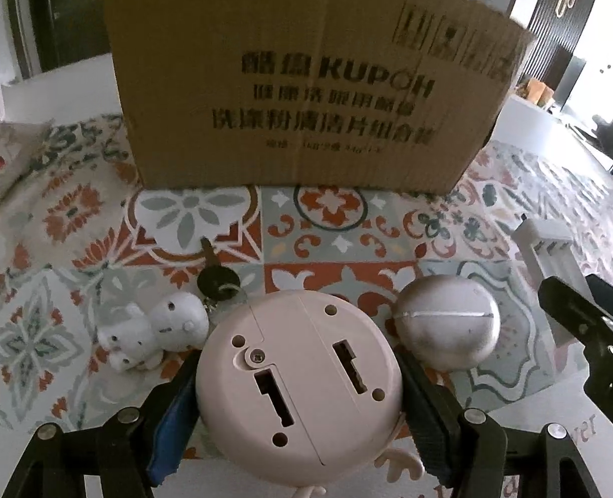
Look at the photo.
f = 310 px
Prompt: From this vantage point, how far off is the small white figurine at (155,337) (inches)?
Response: 4

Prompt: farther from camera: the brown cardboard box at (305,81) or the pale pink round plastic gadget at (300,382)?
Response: brown cardboard box

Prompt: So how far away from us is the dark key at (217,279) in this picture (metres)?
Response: 0.15

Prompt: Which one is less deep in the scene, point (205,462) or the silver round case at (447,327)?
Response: point (205,462)

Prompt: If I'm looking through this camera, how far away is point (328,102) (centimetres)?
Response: 15

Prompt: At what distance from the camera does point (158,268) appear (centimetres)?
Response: 15

